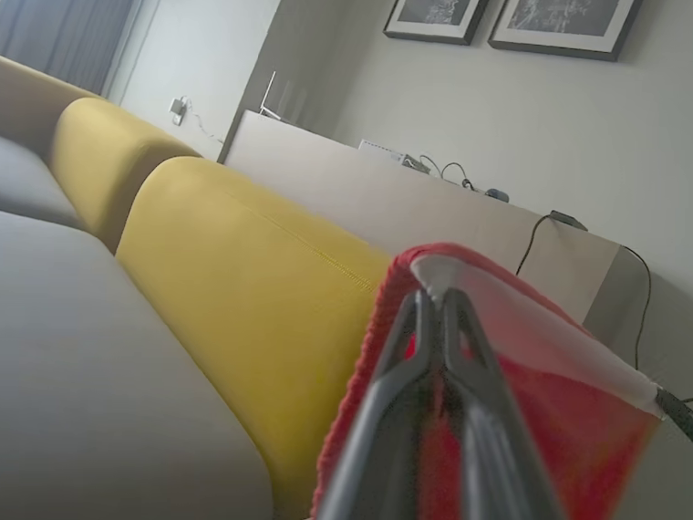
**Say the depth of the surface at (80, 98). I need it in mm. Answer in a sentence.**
The surface at (80, 98) sits 2189 mm from the camera.

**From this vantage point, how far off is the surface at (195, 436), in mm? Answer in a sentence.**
From the lens, the surface at (195, 436) is about 734 mm away.

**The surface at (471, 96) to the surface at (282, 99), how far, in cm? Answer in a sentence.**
The 3D distance between the surface at (471, 96) and the surface at (282, 99) comes to 79.2 cm.

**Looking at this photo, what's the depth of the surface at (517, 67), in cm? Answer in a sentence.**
In this image, the depth of the surface at (517, 67) is roughly 121.6 cm.

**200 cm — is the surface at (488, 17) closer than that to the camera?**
yes

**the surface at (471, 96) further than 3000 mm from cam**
no

